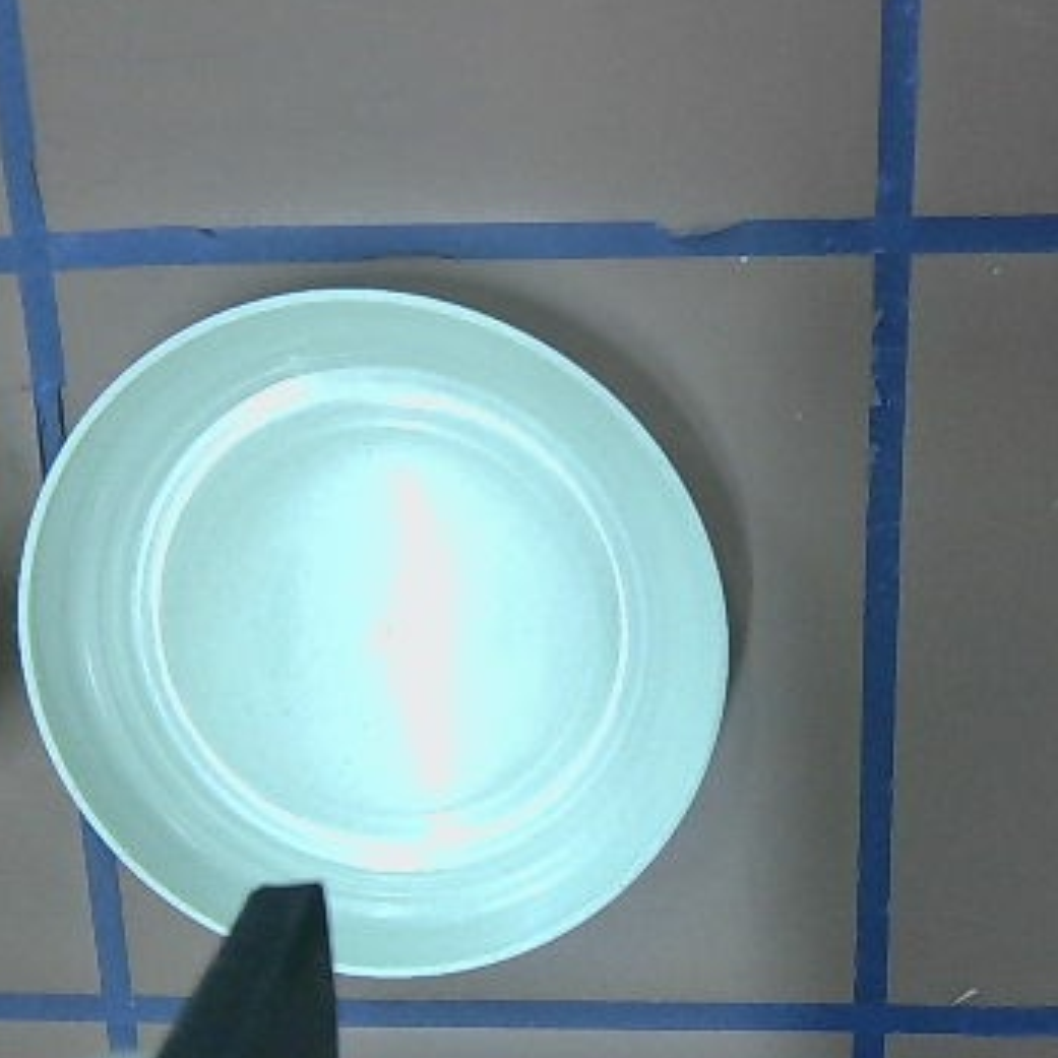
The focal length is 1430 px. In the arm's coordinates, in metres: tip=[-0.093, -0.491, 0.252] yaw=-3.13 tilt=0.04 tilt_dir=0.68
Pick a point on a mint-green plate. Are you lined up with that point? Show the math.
Mint-green plate: pixel (376, 608)
Where the gripper would land: (741, 497)
Offset right in the picture ≈ -0.106 m
Offset up in the picture ≈ -0.032 m
Picture right, in the arm's axes = (cos(yaw), sin(yaw)) = (cos(-3.13), sin(-3.13)) = (-1.000, -0.012)
Picture up, in the arm's axes = (-sin(yaw), cos(yaw)) = (0.012, -1.000)
Move = offset right * picture right + offset up * picture up = -0.106 * (-1.000, -0.012) + (-0.032) * (0.012, -1.000) = (0.106, 0.033) m
Target = tip + move = (-0.093, -0.491) + (0.106, 0.033) = (0.013, -0.458) m
Distance to move = sqrt(0.106^2 + 0.033^2) = 0.111 m
Lined up (within 0.02 m)? 0.111 >= 0.02, so no
